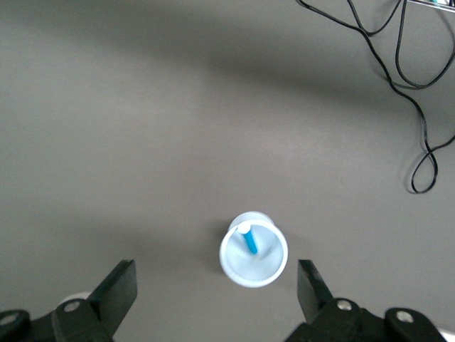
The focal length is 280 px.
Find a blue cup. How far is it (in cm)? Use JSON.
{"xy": [267, 261], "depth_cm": 42.7}
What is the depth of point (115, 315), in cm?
12.5
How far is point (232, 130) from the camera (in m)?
0.468
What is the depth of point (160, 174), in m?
0.470
